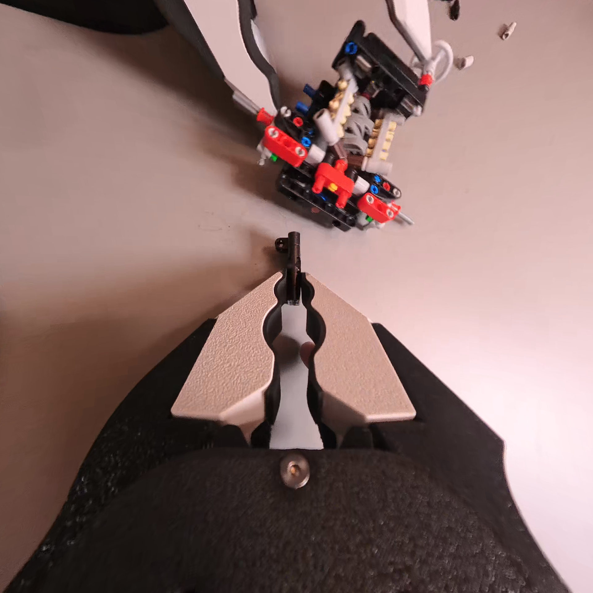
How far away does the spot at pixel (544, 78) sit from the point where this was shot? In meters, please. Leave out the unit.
0.216
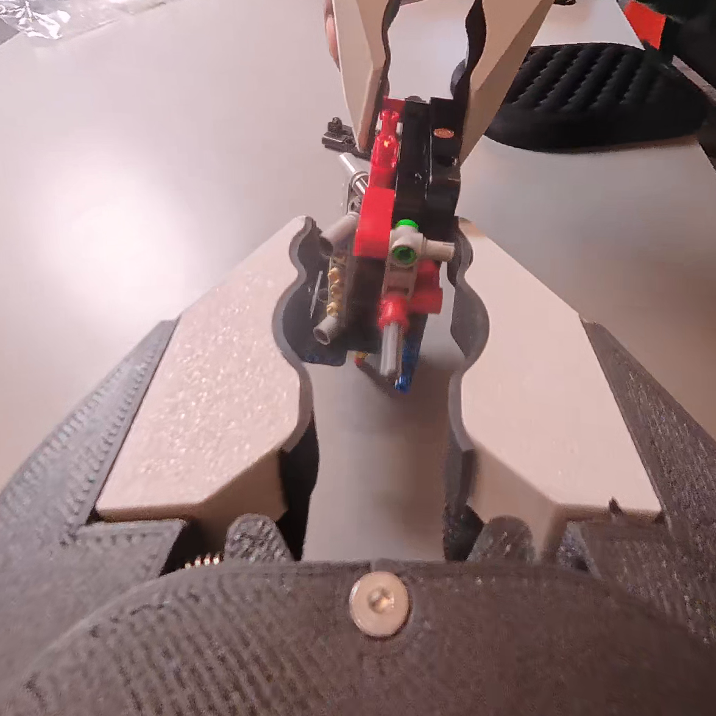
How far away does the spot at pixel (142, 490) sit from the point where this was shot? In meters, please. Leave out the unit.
0.070
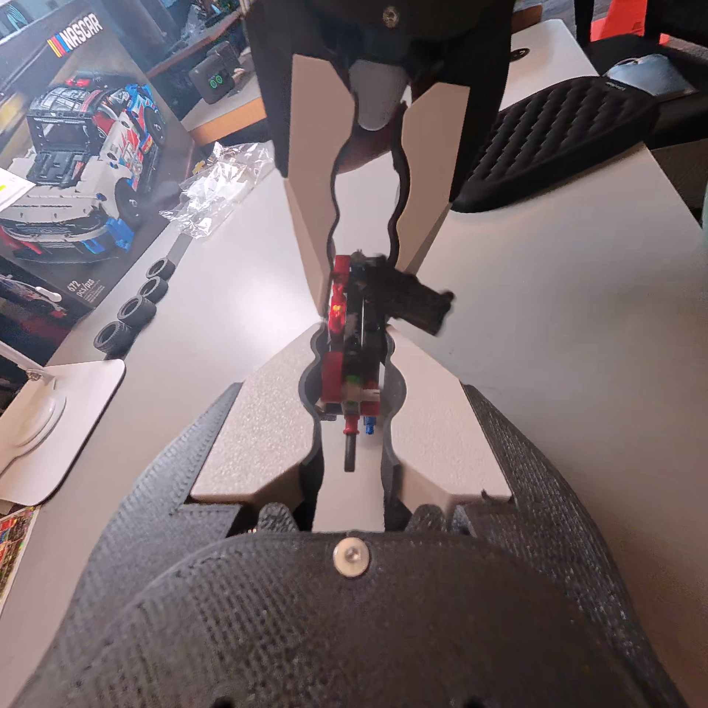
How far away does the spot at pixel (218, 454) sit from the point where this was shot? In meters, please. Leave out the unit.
0.072
